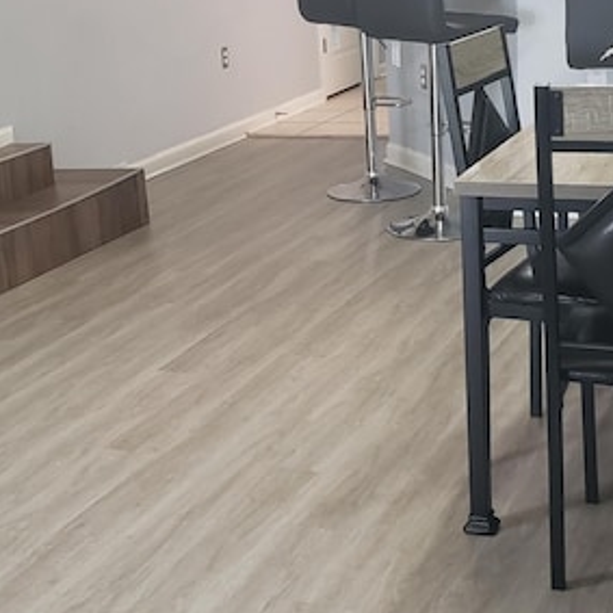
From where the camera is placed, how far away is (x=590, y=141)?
2.38 metres

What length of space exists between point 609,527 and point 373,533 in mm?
506

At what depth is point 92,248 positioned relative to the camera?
17.7ft

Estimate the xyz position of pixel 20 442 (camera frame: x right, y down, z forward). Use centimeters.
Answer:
(-75, 36, 358)

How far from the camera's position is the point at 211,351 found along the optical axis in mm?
4168

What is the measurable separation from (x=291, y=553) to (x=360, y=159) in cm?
405

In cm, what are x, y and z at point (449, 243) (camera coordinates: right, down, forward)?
(54, -24, 515)

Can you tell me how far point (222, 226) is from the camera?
18.6ft

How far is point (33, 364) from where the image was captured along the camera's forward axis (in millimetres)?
4140

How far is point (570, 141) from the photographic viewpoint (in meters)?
2.39

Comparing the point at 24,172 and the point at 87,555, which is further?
the point at 24,172

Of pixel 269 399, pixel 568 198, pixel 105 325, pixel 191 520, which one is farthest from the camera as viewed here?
pixel 105 325

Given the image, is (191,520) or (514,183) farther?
(191,520)

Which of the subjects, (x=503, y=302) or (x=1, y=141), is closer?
(x=503, y=302)

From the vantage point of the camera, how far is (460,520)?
2992 mm

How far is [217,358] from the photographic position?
13.5ft

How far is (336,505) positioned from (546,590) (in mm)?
580

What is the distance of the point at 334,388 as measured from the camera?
3803 mm

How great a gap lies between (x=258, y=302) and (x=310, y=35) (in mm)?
4018

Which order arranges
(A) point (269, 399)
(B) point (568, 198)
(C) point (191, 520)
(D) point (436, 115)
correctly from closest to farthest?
(B) point (568, 198), (C) point (191, 520), (A) point (269, 399), (D) point (436, 115)

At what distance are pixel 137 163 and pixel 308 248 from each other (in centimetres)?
169

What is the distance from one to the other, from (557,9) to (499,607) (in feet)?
10.8

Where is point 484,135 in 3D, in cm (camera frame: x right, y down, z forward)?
(44, -43, 335)
